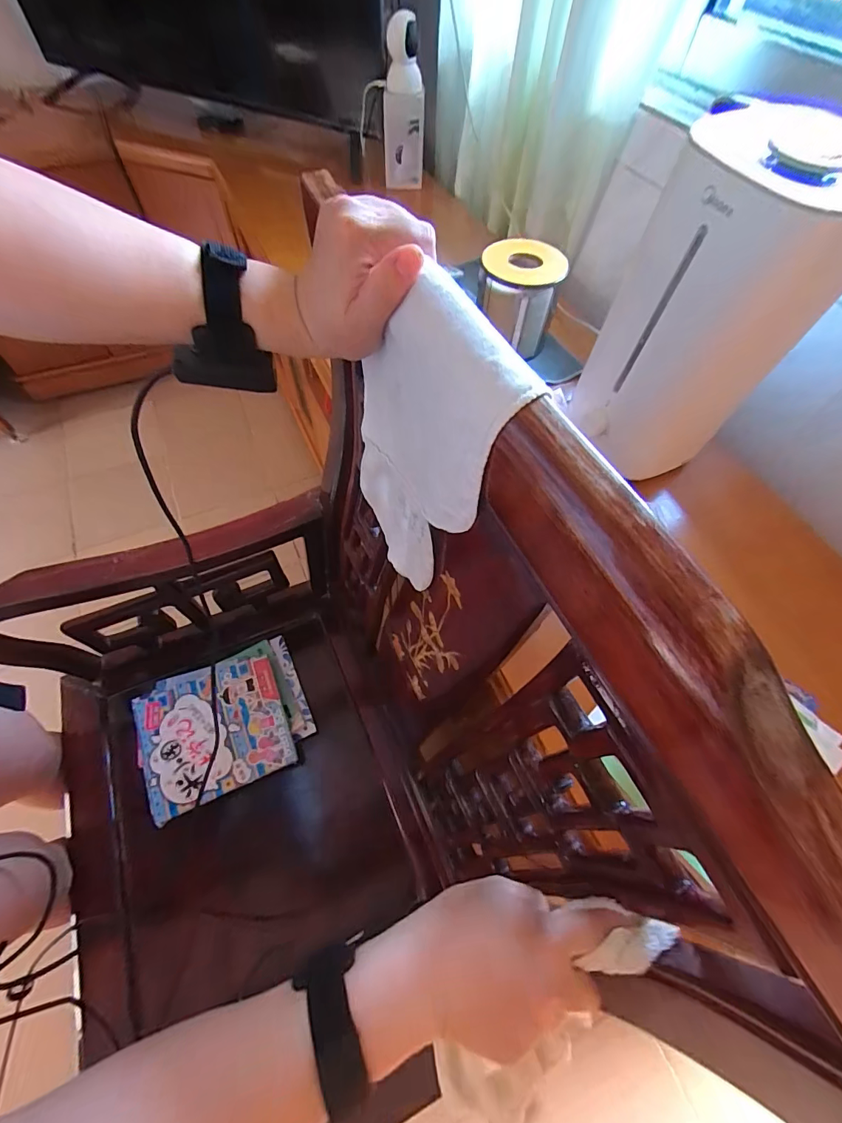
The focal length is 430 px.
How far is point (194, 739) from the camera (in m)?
0.64
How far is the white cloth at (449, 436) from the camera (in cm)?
31.1
